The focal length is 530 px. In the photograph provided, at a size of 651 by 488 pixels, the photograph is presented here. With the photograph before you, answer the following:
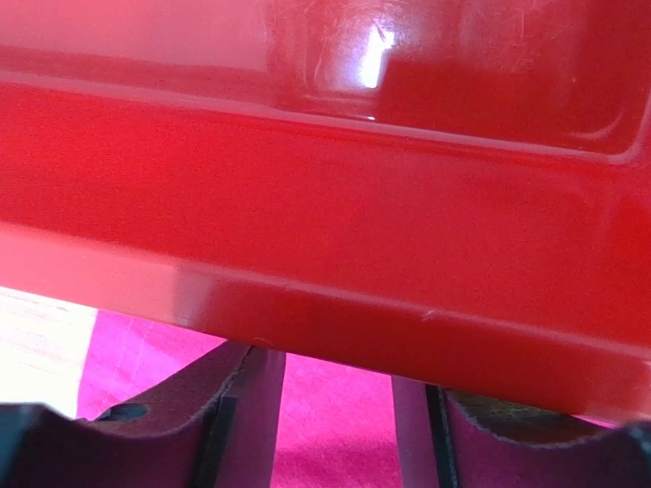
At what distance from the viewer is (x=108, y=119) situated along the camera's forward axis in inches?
5.59

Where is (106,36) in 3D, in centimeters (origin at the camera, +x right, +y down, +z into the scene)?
(-6.3, -6.0, 15.2)

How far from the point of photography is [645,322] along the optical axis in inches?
3.10

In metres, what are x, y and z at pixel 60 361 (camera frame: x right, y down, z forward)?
(-0.109, 0.049, 0.218)

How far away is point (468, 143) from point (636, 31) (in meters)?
0.044

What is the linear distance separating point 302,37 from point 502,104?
0.054 metres

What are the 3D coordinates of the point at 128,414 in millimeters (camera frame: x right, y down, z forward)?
(-27, 23, 71)

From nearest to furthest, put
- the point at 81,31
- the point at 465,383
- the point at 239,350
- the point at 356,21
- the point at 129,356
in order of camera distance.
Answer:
the point at 465,383 → the point at 239,350 → the point at 356,21 → the point at 81,31 → the point at 129,356

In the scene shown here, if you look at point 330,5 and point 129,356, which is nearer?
point 330,5

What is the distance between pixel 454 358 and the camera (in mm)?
80

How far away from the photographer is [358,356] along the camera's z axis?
0.277ft

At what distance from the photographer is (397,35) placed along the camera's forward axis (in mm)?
129

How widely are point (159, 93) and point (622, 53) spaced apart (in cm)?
12.2

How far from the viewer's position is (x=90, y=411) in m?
0.225

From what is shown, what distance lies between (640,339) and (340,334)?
0.045 m

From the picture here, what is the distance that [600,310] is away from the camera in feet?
0.265

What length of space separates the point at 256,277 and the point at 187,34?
0.090 meters

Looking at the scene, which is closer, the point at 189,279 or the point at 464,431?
the point at 464,431

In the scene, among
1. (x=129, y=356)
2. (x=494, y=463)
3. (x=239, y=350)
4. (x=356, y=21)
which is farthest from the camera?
(x=129, y=356)

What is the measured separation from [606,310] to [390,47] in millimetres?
83

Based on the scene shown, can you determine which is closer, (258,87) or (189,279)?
(189,279)

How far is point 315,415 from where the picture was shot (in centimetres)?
18.9

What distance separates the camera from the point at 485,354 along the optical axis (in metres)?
0.079
